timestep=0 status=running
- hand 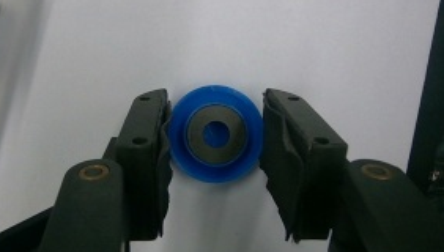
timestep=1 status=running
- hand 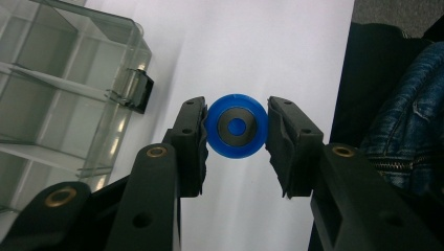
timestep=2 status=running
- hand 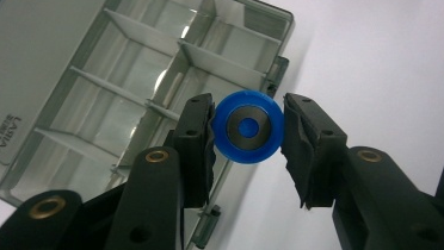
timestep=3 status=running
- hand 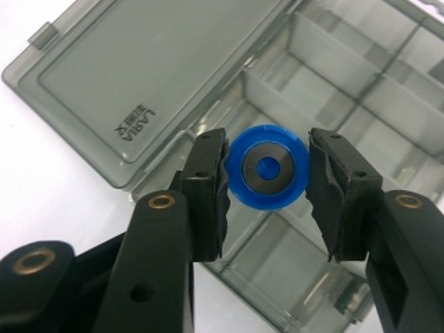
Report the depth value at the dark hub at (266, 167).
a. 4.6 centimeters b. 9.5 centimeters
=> b. 9.5 centimeters
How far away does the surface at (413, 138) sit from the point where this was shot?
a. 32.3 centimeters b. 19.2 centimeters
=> b. 19.2 centimeters
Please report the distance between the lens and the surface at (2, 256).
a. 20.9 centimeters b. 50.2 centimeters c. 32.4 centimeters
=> a. 20.9 centimeters
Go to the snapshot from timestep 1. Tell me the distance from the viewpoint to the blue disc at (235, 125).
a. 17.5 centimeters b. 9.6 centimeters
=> b. 9.6 centimeters
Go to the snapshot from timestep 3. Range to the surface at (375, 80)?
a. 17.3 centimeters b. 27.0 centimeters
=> a. 17.3 centimeters
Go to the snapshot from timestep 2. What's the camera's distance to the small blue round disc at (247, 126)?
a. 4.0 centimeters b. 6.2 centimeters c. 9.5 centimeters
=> c. 9.5 centimeters
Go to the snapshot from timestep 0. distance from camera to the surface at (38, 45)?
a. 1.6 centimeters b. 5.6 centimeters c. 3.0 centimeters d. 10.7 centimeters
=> d. 10.7 centimeters
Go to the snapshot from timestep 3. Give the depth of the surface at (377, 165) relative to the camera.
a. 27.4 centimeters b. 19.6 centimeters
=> b. 19.6 centimeters
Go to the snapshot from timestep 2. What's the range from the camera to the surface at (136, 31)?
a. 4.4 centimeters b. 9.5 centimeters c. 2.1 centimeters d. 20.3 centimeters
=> d. 20.3 centimeters
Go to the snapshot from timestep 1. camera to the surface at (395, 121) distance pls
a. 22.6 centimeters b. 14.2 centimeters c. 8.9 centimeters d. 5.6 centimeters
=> a. 22.6 centimeters
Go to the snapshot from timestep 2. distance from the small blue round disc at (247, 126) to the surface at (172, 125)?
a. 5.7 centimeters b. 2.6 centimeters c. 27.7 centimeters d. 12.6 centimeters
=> d. 12.6 centimeters
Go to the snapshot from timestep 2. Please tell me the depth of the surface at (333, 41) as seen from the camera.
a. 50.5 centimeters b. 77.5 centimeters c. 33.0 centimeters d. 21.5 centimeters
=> d. 21.5 centimeters
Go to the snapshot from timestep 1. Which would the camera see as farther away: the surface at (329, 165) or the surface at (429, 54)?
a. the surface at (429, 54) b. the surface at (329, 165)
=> a. the surface at (429, 54)
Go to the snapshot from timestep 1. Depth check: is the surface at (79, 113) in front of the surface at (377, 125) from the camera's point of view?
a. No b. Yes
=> b. Yes
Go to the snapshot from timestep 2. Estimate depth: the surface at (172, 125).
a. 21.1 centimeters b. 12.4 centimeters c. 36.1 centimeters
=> a. 21.1 centimeters
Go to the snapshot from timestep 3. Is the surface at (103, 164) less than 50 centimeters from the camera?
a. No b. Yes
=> b. Yes
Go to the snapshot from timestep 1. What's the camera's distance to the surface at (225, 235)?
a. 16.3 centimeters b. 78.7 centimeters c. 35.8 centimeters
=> a. 16.3 centimeters
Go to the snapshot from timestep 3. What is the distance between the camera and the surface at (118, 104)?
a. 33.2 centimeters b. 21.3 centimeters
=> b. 21.3 centimeters
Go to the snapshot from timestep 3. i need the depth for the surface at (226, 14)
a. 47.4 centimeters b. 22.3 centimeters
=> b. 22.3 centimeters
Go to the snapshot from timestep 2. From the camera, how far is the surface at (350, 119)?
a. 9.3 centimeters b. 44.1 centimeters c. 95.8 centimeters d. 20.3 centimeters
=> d. 20.3 centimeters
